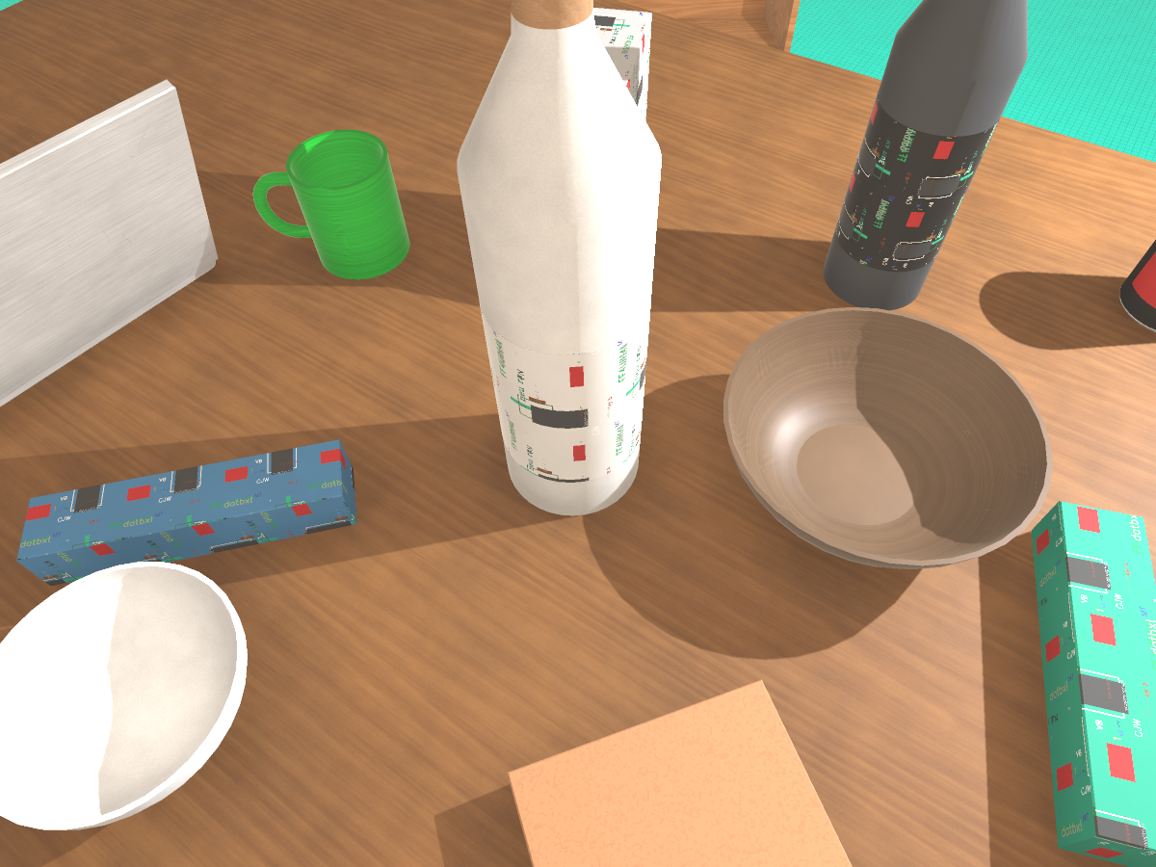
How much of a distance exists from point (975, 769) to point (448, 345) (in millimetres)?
428

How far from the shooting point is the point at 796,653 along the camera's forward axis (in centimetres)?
44.3

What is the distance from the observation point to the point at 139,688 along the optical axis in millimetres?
435

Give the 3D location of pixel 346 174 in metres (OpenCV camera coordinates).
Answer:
(-0.188, -0.210, 0.631)

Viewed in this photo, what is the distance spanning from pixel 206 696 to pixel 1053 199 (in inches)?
29.30

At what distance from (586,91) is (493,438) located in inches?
11.18

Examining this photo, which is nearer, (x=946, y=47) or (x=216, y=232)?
(x=946, y=47)

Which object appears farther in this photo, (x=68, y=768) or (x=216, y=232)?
(x=216, y=232)

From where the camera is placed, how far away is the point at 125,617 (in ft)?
1.464

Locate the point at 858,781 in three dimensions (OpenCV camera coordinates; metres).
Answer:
(0.145, 0.180, 0.403)

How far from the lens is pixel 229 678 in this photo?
0.428 metres

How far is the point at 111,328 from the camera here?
594mm

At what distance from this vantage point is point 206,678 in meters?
0.437

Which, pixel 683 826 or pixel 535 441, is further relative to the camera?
pixel 535 441

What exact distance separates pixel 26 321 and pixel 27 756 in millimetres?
279

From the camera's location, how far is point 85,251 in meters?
0.510

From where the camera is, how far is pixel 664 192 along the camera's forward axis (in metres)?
0.686
